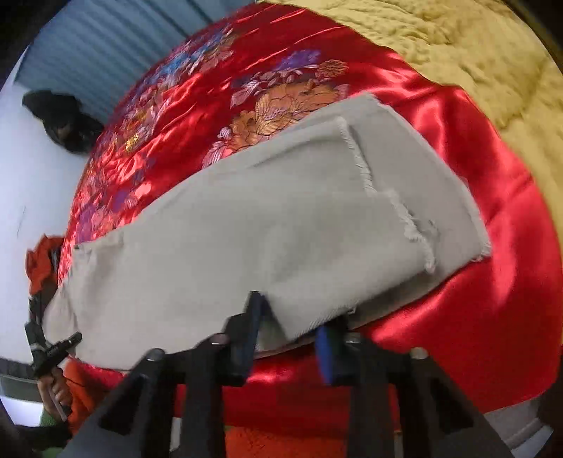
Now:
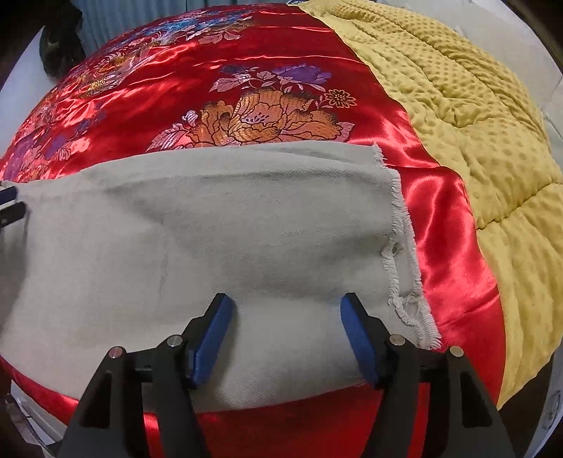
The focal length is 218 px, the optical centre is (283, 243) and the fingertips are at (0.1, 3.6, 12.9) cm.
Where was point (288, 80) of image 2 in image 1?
[287, 70]
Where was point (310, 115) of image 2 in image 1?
[312, 91]
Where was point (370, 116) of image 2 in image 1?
[363, 71]
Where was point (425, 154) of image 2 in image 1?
[425, 81]
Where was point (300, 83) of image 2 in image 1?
[297, 69]
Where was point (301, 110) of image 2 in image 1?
[304, 91]
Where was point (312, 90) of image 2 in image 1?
[308, 71]
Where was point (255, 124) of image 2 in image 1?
[275, 117]
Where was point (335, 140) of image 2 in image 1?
[334, 102]
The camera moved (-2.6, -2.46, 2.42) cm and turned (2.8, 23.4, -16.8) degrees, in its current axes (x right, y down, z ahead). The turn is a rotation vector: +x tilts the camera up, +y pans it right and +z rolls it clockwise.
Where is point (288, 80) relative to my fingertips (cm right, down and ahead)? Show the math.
In image 1: (287, 70)
Lens distortion: too large to triangulate
Estimated depth ≈ 19.2 cm
Right of the camera ≈ 0.6 cm
Down from the camera ≈ -18.1 cm
From the fingertips = (right, down, depth) − fingertips = (0.6, -18.1, 19.2) − (0.1, 3.6, 12.9) = (0.5, -21.7, 6.3) cm
Would closing now pinch that exact spot? no
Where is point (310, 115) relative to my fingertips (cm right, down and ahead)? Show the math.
In image 1: (312, 91)
Lens distortion: too large to triangulate
Estimated depth ≈ 16.0 cm
Right of the camera ≈ 2.2 cm
Down from the camera ≈ -10.8 cm
From the fingertips = (right, down, depth) − fingertips = (2.2, -10.8, 16.0) − (0.1, 3.6, 12.9) = (2.1, -14.4, 3.1) cm
Would closing now pinch that exact spot? no
